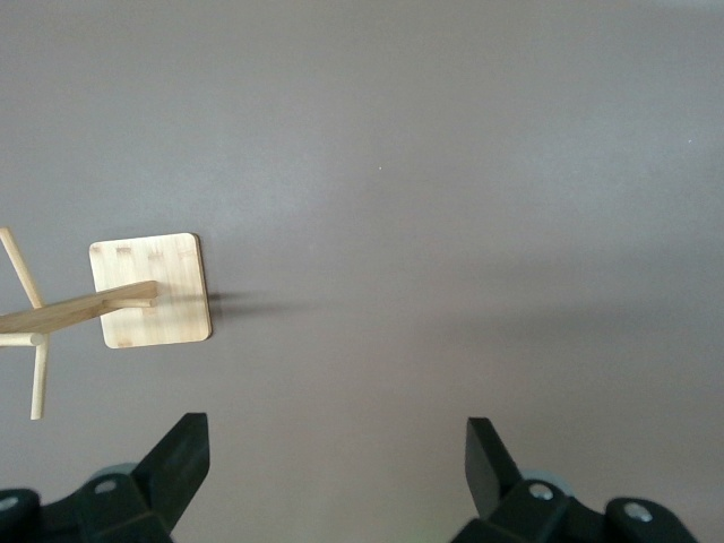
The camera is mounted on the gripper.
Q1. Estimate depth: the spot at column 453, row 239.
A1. 631 millimetres

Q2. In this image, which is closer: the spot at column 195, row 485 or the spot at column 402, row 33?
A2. the spot at column 195, row 485

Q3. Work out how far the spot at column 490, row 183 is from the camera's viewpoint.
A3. 621 millimetres

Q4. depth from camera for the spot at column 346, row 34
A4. 602 millimetres

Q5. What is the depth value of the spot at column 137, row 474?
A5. 117 millimetres

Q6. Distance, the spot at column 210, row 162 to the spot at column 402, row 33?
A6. 322 millimetres

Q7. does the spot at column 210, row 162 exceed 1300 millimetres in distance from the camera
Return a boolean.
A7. false

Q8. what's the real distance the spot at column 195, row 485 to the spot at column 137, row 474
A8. 27 millimetres

